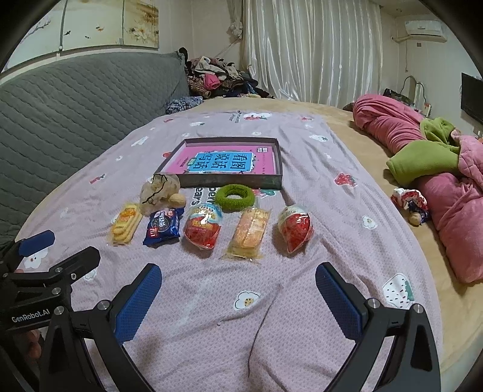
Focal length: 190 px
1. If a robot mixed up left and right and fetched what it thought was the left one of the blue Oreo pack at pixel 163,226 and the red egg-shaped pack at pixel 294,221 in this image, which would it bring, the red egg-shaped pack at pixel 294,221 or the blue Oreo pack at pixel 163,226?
the red egg-shaped pack
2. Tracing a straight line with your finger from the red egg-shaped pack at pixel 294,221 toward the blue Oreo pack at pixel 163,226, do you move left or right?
left
